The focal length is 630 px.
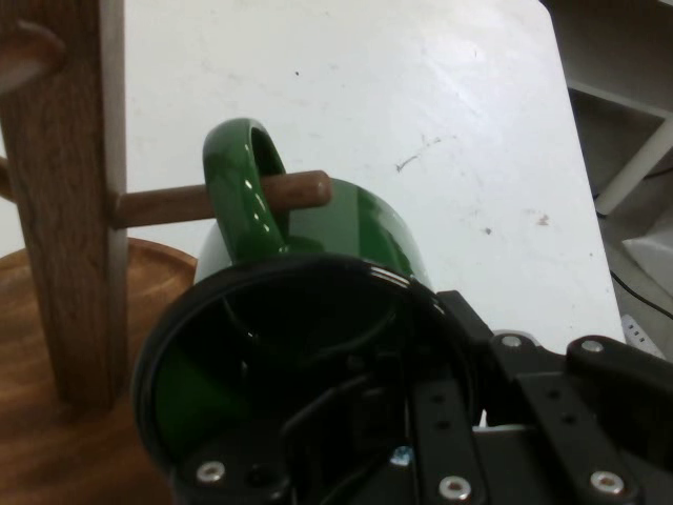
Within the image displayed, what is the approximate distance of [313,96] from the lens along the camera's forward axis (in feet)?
1.450

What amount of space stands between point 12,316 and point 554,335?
0.953 ft

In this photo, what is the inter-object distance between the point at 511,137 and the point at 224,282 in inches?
14.96

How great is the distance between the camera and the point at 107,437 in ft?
0.878

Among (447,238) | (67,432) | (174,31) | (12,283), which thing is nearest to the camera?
(67,432)

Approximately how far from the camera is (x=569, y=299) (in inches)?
15.77

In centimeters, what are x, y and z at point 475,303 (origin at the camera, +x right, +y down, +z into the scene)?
(8.2, 3.1, 37.8)

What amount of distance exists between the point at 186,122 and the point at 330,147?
0.093m

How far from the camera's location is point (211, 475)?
111mm

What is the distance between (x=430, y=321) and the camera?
0.153 meters

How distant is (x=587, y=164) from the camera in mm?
1347

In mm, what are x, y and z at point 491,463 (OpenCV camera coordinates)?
(26, 36, 109)

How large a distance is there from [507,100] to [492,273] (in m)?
0.173

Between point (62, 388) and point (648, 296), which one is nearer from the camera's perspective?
point (62, 388)

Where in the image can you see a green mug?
[306,317]

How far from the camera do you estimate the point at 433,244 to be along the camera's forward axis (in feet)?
1.297

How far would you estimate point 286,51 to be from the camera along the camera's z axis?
18.16 inches

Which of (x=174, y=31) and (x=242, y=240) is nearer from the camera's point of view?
(x=242, y=240)
